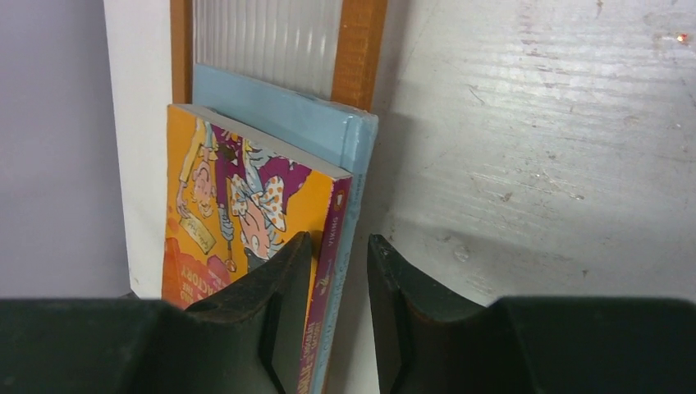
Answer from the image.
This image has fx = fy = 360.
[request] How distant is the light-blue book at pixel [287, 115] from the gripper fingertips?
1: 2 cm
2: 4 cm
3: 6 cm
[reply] 3
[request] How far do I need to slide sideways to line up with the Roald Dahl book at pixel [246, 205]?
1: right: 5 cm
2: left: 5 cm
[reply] 2
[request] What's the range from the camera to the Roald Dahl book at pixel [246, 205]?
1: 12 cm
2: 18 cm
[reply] 2
